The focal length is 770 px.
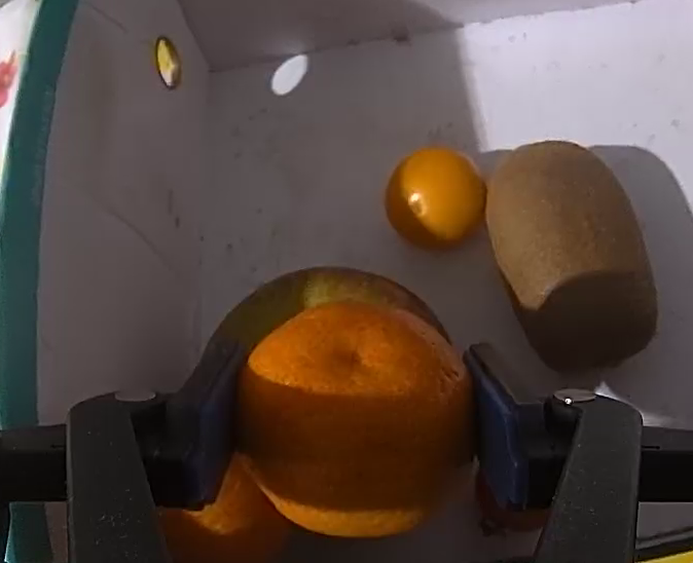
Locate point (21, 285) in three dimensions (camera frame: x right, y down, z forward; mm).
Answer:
(-70, 2, 156)

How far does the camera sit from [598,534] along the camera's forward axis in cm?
7.2

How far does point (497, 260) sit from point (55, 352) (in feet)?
0.426

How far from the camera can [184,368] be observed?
232 mm

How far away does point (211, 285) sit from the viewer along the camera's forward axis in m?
0.261

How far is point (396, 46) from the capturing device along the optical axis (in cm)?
28.8

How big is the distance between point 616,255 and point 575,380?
0.041 m

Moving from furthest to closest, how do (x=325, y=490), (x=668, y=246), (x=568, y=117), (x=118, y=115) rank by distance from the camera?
(x=568, y=117) → (x=668, y=246) → (x=118, y=115) → (x=325, y=490)

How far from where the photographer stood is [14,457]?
0.304ft

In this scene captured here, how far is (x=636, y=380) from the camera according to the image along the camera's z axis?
22.3cm

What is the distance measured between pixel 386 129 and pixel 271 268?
0.066 meters

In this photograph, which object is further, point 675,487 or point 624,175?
point 624,175

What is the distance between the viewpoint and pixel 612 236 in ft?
0.700

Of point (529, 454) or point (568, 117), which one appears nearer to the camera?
point (529, 454)

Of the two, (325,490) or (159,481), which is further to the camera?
(325,490)

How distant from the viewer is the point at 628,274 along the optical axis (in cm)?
21.1

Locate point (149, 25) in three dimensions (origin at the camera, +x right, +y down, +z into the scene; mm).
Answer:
(-67, -85, 243)

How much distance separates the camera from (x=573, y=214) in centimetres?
21.6

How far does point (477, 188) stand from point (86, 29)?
0.416 feet

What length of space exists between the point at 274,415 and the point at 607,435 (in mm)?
54

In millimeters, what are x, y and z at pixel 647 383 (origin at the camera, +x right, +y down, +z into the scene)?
(91, 33, 222)

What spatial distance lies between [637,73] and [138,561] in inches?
10.16

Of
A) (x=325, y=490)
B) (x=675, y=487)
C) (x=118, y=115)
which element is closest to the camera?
(x=675, y=487)
